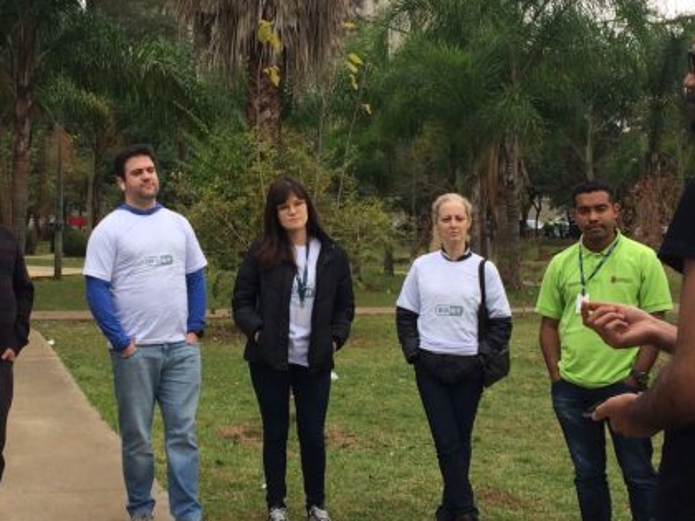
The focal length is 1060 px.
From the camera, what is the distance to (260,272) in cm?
570

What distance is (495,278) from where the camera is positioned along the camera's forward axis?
5640 mm

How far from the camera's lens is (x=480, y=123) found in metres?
22.0

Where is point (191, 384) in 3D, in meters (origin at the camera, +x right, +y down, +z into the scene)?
(-0.82, 0.65, 5.57)

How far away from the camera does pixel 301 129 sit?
74.6 ft

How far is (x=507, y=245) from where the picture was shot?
24.7m

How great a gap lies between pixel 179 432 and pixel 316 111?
18.1 metres

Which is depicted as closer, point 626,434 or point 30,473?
point 626,434

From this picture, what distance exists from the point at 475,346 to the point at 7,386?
7.86ft

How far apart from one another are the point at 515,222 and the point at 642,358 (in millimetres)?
19076

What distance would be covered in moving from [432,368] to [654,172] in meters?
28.5

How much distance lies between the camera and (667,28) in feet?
89.6

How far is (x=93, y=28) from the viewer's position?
19.3 metres

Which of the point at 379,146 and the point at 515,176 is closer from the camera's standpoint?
the point at 515,176

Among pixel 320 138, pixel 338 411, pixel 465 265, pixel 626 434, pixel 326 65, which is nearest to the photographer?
pixel 626 434

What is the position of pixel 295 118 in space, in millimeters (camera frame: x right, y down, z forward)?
(-1147, -3116, 23153)

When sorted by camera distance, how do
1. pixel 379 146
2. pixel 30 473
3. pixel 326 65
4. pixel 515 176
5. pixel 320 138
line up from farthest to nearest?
pixel 379 146
pixel 515 176
pixel 320 138
pixel 326 65
pixel 30 473

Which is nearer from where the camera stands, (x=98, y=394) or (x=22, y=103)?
(x=98, y=394)

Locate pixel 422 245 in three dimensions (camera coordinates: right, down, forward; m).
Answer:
(2.14, -0.44, 31.02)

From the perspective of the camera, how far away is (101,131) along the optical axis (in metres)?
30.3

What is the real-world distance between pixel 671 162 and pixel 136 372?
102 ft

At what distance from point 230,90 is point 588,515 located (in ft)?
35.5

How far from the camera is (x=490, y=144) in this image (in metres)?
23.1
